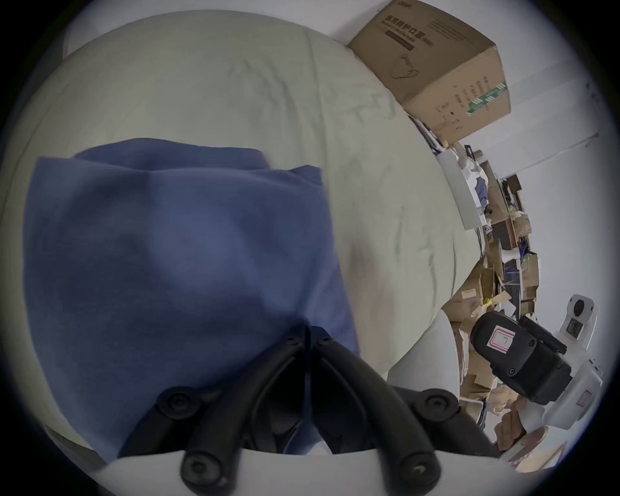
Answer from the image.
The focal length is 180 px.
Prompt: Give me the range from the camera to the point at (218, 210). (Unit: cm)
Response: Roughly 11.1 centimetres from the viewpoint.

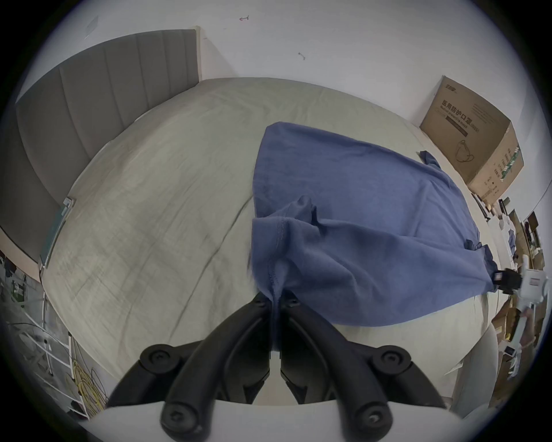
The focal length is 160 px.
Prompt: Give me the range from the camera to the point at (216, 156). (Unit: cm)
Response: Roughly 23.5 centimetres from the viewpoint.

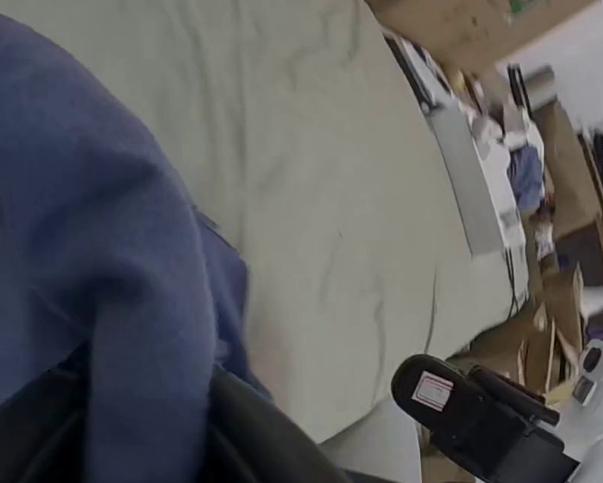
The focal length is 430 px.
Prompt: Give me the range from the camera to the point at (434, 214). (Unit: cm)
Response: Roughly 66.4 centimetres from the viewpoint.

